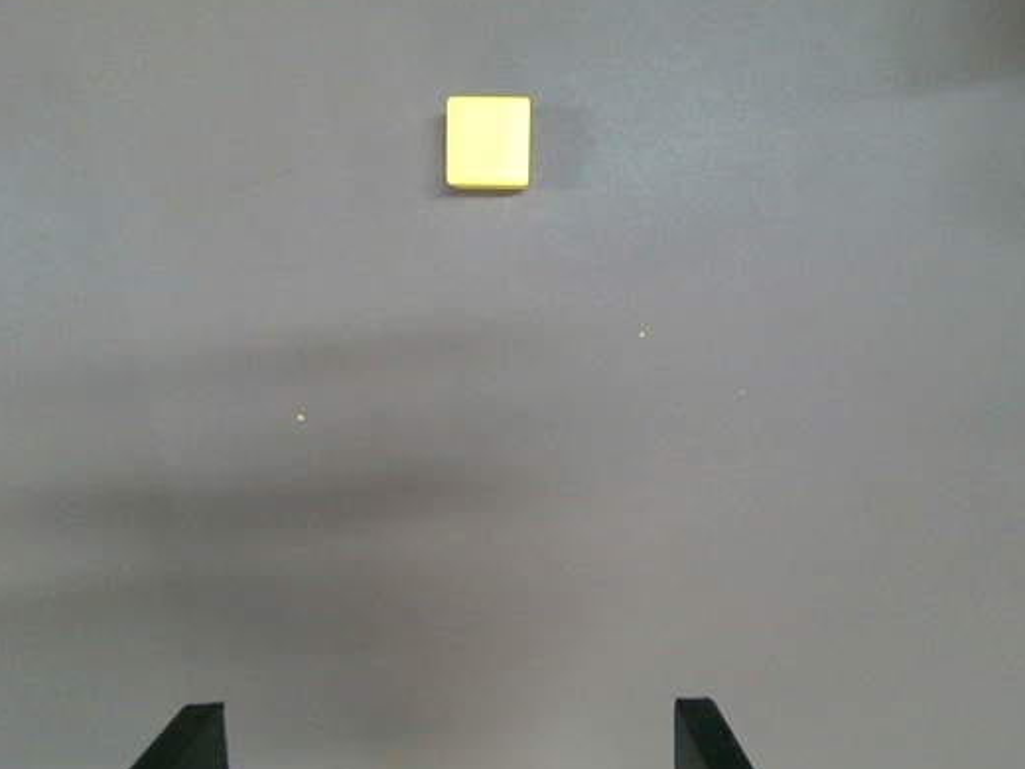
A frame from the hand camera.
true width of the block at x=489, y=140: 51 millimetres
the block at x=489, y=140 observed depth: 450 millimetres
